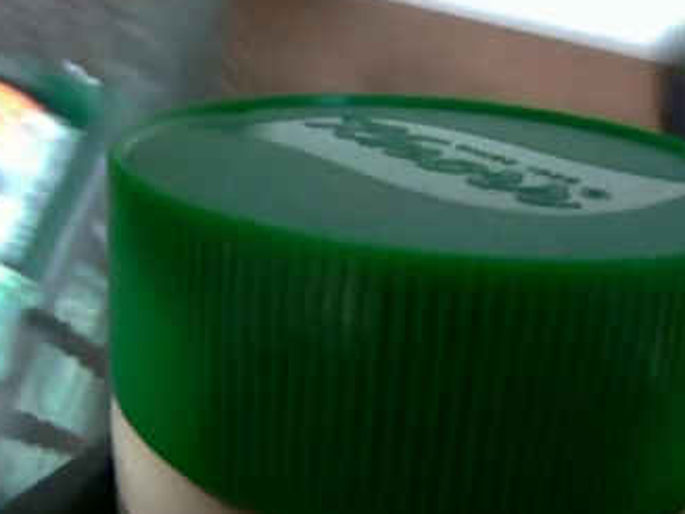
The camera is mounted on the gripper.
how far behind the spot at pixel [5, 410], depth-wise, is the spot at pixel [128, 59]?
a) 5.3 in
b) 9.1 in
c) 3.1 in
c)
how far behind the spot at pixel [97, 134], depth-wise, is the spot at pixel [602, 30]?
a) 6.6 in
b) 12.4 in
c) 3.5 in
c)
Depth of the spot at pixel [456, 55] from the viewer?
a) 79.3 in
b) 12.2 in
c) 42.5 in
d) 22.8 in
d)
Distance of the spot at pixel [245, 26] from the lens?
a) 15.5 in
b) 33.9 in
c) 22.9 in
c)
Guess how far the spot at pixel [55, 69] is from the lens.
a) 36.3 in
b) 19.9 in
b)
